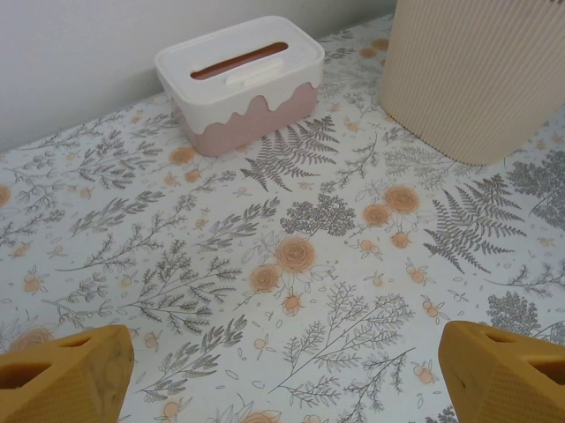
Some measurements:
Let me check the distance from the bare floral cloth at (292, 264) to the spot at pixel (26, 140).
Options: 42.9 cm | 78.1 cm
42.9 cm
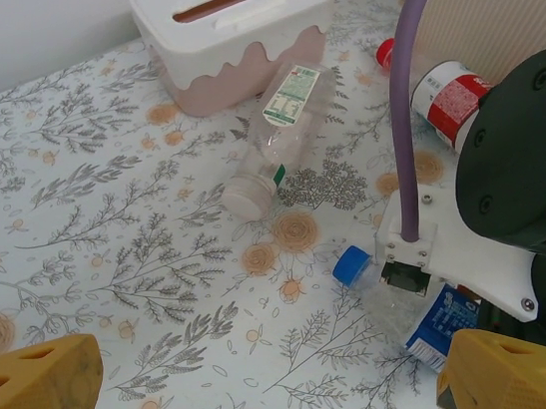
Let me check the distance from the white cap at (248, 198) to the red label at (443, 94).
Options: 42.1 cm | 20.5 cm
20.5 cm
